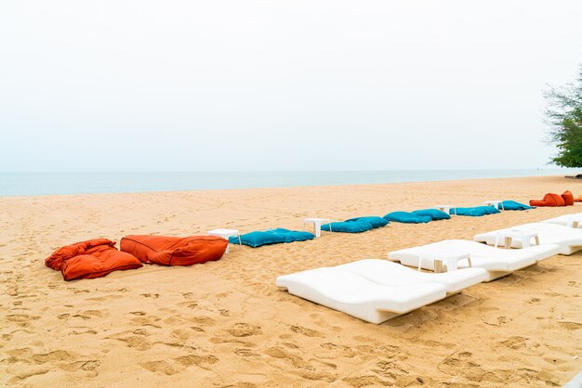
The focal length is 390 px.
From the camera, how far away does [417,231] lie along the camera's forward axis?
8.52 m

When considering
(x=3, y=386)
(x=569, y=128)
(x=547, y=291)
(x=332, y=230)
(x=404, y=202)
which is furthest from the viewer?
(x=569, y=128)

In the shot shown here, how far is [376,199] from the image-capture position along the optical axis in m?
18.0

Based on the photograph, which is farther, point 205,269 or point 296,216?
point 296,216

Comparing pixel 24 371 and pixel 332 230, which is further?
pixel 332 230

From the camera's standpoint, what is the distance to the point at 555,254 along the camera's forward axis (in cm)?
543

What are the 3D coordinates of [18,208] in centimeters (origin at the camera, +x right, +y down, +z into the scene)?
(-1104, 58, 1578)

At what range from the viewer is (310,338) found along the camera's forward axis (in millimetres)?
3203

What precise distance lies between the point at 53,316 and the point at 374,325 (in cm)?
298

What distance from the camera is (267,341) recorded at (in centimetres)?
314

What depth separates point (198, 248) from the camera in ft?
19.3

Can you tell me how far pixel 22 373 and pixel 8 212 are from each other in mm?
14515

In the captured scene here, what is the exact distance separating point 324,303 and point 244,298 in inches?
36.1

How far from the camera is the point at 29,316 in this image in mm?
3701

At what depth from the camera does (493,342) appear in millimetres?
3115

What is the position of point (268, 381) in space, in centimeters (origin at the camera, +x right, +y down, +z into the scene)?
(-15, 122, 255)

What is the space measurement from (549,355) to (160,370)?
9.15 feet

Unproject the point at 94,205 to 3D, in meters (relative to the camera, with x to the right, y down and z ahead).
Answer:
(-8.37, 0.49, 16.61)

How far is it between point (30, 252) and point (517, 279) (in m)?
7.70

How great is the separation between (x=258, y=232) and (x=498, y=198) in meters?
13.9

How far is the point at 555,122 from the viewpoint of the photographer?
28.7m

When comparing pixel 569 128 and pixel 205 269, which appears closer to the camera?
pixel 205 269

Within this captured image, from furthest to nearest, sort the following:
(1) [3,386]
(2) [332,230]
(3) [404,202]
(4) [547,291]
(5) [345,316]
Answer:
(3) [404,202] > (2) [332,230] > (4) [547,291] > (5) [345,316] > (1) [3,386]
